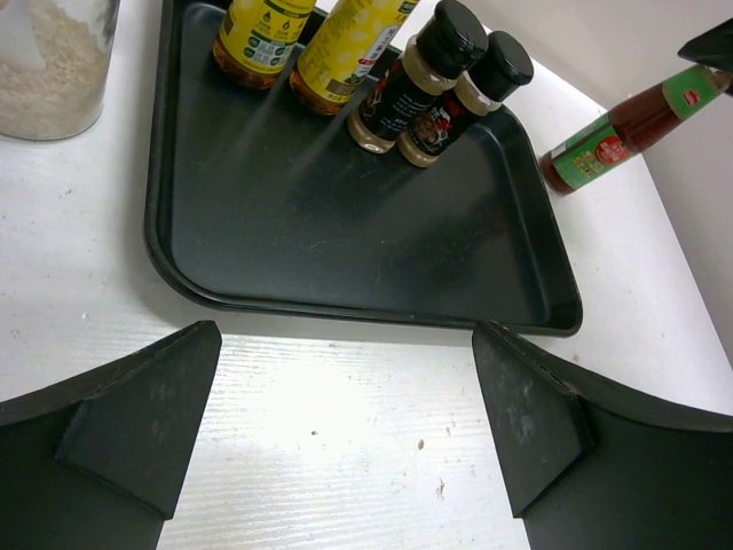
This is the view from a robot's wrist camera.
Input: Where does the dark black-capped bottle at column 505, row 69 sit laterally compared with the fingertips? (in millimetres) Format: JSON Use signs: + is right.
Output: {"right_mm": 98}
Input: Ignoring left-right and up-down, how far ahead of the fingers along the gripper's axis is the black tray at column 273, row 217? (in millimetres) Format: JSON
Output: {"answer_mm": 114}
Input: On which side, left or right, of the fingers is the jar at column 54, row 40? Format: JSON
Output: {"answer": "left"}
Input: distance left right from fingers to the yellow-labelled bottle at column 355, row 34? (in millimetres) Format: JSON Use signs: + is right.
Output: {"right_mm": 3}
